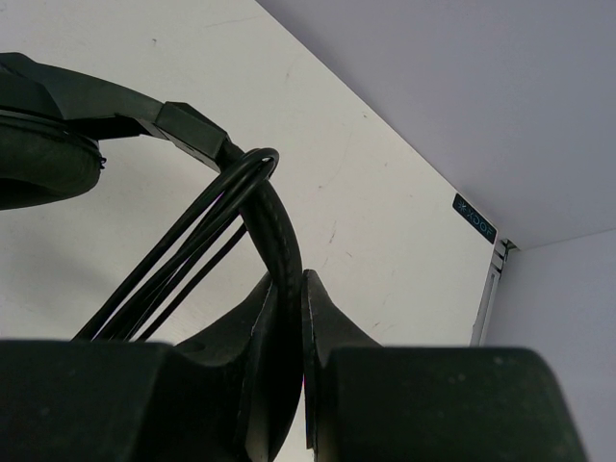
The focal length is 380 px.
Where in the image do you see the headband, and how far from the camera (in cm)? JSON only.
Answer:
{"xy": [280, 232], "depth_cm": 12.3}

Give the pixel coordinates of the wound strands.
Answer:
(184, 261)

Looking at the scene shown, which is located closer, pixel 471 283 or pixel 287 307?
pixel 287 307

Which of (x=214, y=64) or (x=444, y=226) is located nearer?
(x=214, y=64)

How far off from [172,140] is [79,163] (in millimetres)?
36

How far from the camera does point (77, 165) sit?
134 millimetres

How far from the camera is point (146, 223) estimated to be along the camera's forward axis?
387mm

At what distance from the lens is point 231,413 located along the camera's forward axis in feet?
0.196

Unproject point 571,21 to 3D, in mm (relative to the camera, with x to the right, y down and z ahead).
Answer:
(282, -231, 401)

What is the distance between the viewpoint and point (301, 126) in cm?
51.4

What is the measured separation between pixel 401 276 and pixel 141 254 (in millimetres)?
341

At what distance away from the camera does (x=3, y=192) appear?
134 millimetres

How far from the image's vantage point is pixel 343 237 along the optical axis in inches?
19.76

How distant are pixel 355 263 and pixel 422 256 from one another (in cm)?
12.4

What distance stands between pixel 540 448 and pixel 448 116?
1.921 ft

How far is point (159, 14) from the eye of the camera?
452 mm

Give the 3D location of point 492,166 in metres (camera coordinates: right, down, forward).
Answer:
(0.286, -0.110, 0.581)

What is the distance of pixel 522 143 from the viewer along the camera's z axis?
1.743ft

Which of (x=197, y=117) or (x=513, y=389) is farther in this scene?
(x=197, y=117)
